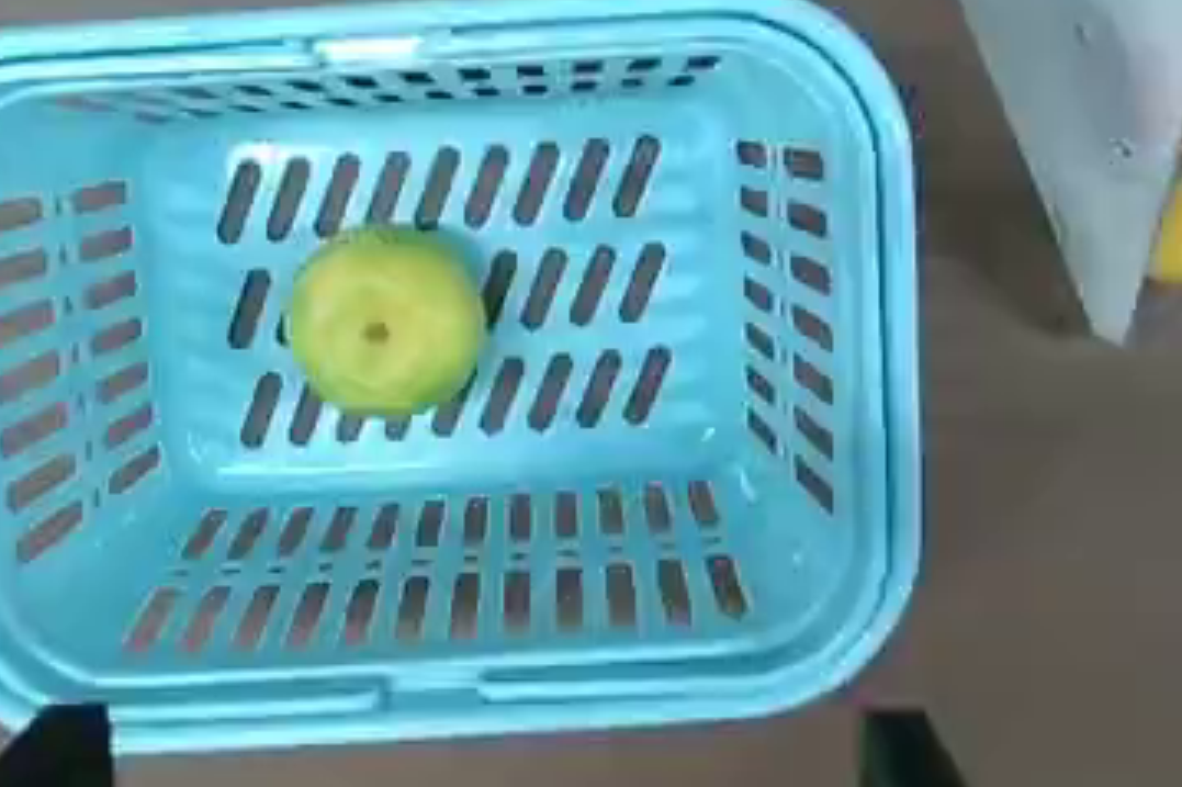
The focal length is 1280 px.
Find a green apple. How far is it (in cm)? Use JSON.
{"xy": [383, 314], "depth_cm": 50.6}
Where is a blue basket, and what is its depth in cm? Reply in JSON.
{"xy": [656, 525], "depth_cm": 52.7}
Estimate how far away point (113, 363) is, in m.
0.523
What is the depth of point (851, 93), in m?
0.383
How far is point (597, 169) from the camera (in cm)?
56.2
